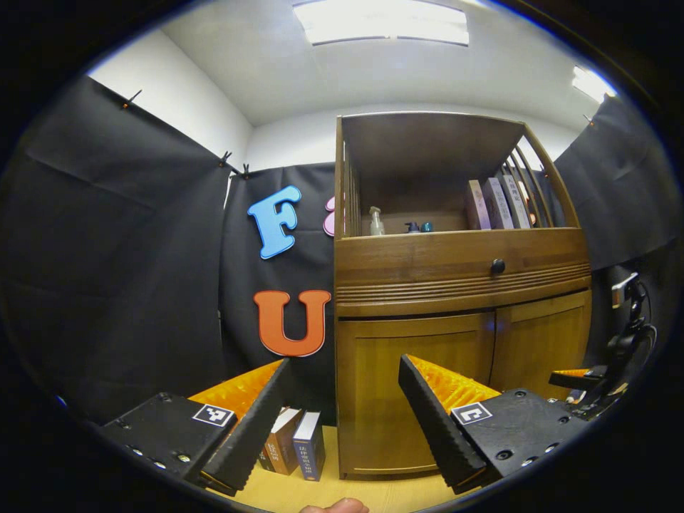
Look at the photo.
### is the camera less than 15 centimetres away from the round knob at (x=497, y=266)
nope

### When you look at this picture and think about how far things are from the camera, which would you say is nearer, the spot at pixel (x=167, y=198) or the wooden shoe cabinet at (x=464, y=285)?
the wooden shoe cabinet at (x=464, y=285)

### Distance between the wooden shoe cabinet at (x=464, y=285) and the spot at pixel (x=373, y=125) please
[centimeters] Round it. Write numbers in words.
fifty centimetres

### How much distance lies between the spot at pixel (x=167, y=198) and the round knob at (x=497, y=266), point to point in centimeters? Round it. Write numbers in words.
ninety-four centimetres

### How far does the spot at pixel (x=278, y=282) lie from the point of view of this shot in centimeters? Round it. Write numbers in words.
seventy-nine centimetres

